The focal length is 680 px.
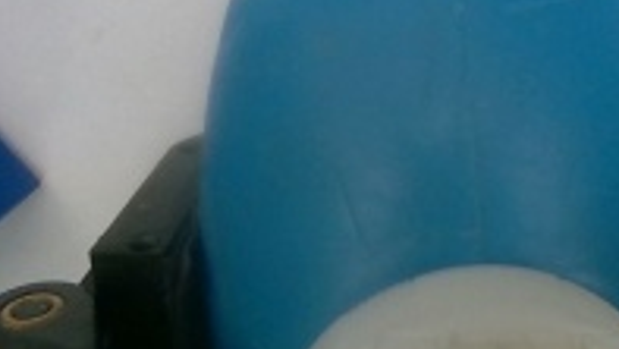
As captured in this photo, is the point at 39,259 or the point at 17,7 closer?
the point at 17,7

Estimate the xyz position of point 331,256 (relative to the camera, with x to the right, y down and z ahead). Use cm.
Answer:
(0.2, 0.9, 7.2)

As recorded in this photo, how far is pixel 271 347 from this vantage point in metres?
0.076

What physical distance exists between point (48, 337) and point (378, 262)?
0.108ft

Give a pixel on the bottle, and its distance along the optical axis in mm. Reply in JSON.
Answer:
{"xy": [450, 99], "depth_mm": 72}

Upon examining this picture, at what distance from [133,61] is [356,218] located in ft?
0.612

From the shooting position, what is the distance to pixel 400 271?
0.070 metres

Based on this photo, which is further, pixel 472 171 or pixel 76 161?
pixel 76 161

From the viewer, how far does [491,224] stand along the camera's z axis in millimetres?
69

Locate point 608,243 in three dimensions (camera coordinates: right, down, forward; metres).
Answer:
(0.032, 0.007, 0.071)

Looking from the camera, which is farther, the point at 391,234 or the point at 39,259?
the point at 39,259

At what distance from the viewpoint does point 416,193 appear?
0.232 ft

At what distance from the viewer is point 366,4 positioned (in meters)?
0.077

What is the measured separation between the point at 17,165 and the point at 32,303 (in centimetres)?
19.5

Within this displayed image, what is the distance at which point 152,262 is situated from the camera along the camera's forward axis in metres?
0.076

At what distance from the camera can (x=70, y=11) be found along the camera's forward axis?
0.234 m

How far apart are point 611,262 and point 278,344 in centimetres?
3.7

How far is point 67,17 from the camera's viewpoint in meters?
0.235
